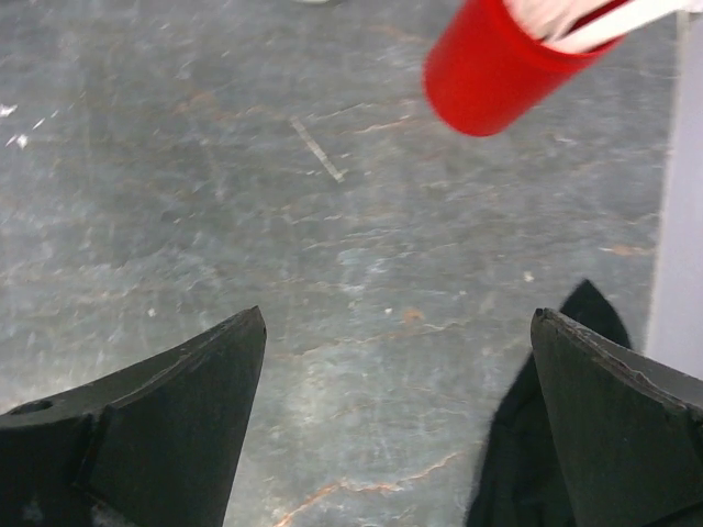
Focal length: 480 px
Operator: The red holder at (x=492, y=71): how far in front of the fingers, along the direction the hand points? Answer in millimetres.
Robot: 259 mm
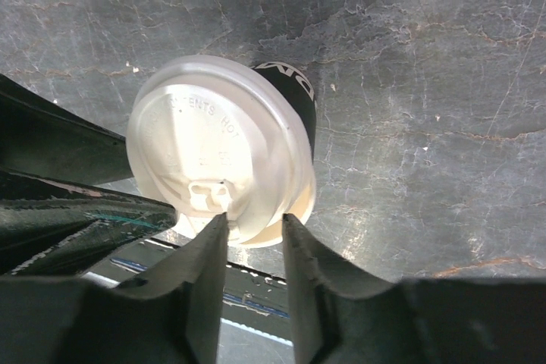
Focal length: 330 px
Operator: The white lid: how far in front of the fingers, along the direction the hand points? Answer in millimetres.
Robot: 16 mm
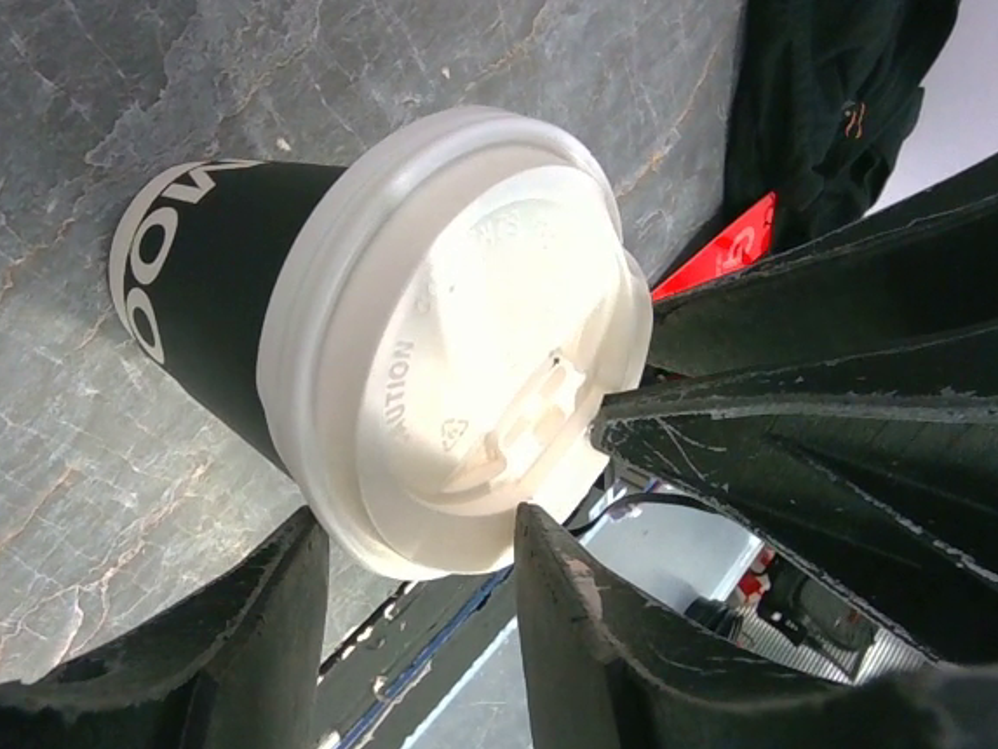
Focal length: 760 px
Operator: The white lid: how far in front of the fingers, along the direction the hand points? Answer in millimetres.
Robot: 9 mm
